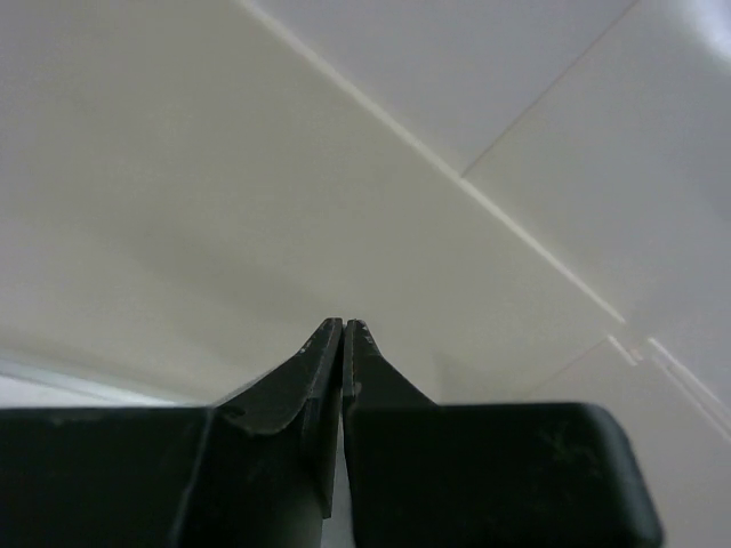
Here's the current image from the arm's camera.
depth separation the spot at pixel 403,53 to the spot at pixel 486,199	14 cm
range to the spot at pixel 126,340	61 cm
camera-nearest of the spot at pixel 178,95 and the spot at pixel 392,104	the spot at pixel 178,95
the spot at pixel 27,95 vs the spot at pixel 117,187 farther	the spot at pixel 117,187
point-to-point distance the spot at pixel 392,104–the spot at pixel 27,95	36 cm
